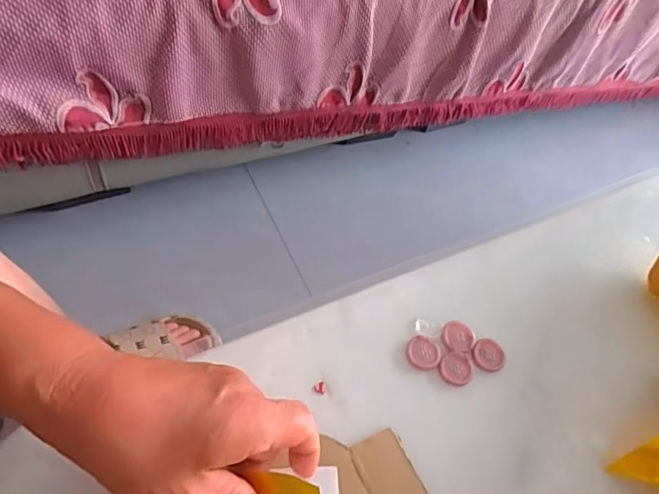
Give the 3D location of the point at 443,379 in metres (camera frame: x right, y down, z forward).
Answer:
(0.083, 0.097, 0.362)

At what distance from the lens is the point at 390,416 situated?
0.34 meters

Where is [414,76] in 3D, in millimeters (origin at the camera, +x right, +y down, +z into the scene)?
(149, -297, 865)

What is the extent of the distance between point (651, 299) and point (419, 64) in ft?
1.87

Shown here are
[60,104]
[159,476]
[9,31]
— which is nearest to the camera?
[159,476]

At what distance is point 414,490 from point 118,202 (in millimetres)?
797

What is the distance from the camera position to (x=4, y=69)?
0.59m

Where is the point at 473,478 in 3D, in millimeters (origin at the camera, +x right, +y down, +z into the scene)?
(95, 154, 328)

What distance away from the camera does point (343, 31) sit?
0.73 meters

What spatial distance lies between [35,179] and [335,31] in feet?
1.69

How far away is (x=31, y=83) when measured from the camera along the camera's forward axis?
0.61 m

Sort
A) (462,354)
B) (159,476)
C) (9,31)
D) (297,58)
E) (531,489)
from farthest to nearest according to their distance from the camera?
1. (297,58)
2. (9,31)
3. (462,354)
4. (531,489)
5. (159,476)

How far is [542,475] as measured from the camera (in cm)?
33.3

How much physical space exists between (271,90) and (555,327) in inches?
21.48

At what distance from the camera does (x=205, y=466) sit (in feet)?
0.75

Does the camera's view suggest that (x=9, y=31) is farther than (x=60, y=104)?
No

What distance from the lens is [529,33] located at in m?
0.90

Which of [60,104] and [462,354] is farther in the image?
[60,104]

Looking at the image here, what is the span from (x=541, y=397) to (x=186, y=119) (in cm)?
61.1

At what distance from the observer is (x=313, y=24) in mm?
689

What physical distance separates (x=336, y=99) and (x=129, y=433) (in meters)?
0.71

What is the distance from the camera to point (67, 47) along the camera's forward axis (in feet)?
2.02
